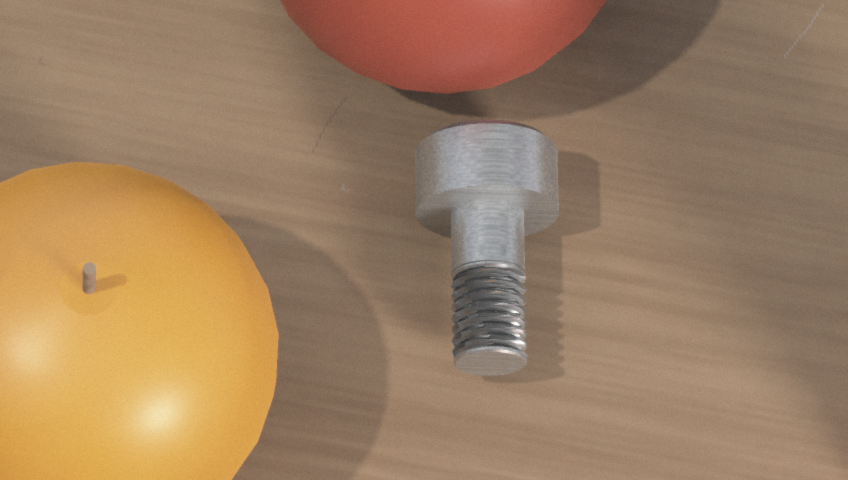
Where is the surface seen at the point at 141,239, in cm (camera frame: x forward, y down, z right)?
(64.6, 0.0, -5.4)

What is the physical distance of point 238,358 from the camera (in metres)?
0.650

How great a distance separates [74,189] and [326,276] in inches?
3.32

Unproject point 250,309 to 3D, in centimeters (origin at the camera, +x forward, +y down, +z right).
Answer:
(65.5, 1.4, -3.4)

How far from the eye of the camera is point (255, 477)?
0.701 m

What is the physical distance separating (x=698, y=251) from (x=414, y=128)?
6.7cm

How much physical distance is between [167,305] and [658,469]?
126 mm

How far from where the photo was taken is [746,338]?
0.725 m

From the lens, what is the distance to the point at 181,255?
0.648 meters

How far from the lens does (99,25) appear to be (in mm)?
738

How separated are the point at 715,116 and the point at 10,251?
178mm

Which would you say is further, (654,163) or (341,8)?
(654,163)

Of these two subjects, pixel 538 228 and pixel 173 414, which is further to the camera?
pixel 538 228

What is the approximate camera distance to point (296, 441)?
0.705 meters

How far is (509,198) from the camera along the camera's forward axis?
27.78 inches

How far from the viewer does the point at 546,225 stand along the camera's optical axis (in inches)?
28.33

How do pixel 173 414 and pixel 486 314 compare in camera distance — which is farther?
pixel 486 314
